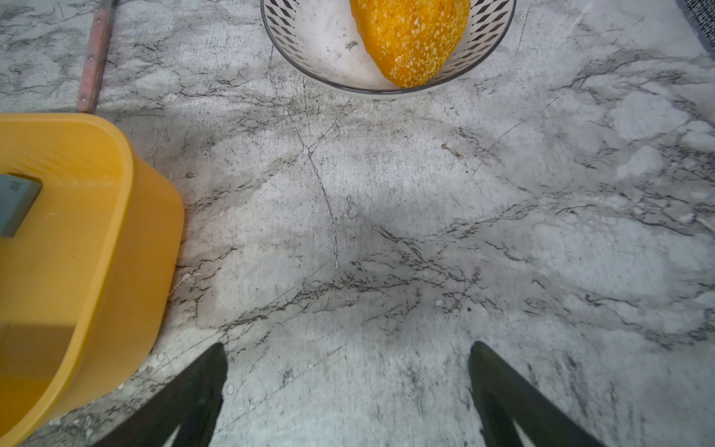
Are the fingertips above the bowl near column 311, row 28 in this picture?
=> No.
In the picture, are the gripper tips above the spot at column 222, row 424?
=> Yes.
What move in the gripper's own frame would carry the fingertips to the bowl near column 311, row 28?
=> I can touch the bowl near column 311, row 28 with my fingertips by moving 3.8 cm to the left, 13.2 cm up and 22.8 cm forward.
